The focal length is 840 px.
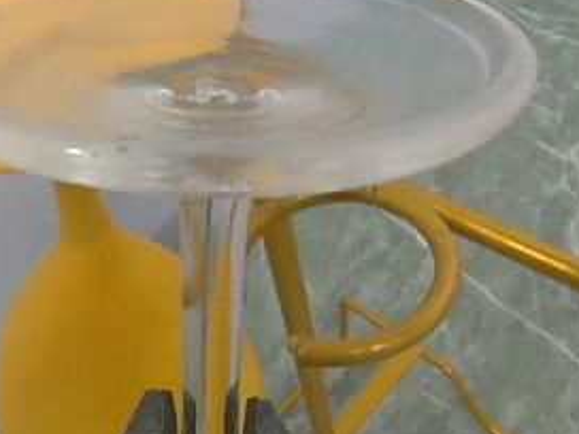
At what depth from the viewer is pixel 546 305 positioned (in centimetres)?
50.3

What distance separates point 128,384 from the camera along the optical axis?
0.631ft

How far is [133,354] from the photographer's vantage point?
19.2 cm

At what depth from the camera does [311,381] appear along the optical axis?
34.0 cm

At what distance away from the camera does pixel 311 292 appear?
524 millimetres

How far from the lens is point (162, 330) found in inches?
7.66

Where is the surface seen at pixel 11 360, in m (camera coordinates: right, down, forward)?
(-0.069, 0.035, 0.199)

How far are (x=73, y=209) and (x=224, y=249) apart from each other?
7.9cm

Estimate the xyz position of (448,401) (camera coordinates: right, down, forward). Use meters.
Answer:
(0.089, 0.104, 0.467)

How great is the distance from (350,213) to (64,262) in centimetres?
38.4

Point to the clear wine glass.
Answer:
[213,67]

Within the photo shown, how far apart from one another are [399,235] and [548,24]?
0.234 metres

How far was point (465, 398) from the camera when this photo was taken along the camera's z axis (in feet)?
1.522

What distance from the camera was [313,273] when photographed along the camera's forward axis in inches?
21.02

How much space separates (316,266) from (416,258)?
0.063 metres
